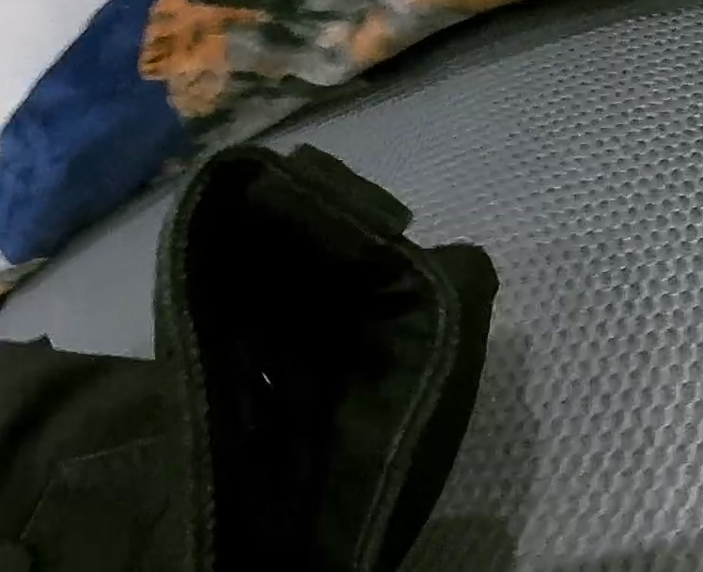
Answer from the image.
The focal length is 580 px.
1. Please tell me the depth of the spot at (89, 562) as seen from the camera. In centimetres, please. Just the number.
18.0
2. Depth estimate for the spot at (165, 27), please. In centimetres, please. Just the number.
29.9
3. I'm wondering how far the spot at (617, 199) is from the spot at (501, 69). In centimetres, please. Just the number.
9.3
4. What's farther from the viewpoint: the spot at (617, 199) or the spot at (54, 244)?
spot at (54, 244)
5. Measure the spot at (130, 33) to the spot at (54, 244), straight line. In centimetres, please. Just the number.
22.6
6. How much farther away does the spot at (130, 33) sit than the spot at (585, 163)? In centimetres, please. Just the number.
15.6
